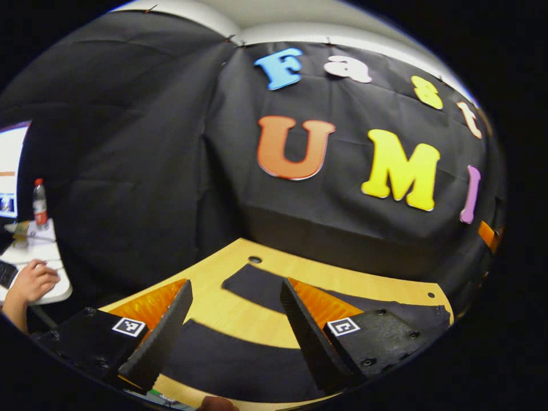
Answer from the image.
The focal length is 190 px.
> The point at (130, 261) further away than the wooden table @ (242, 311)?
Yes
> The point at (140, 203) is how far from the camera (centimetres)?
63.0 centimetres
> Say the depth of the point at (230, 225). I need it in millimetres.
919 millimetres
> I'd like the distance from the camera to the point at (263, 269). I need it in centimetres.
60.2 centimetres
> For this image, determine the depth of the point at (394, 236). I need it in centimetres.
67.3 centimetres
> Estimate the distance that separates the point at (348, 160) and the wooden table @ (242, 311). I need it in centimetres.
69.8 centimetres
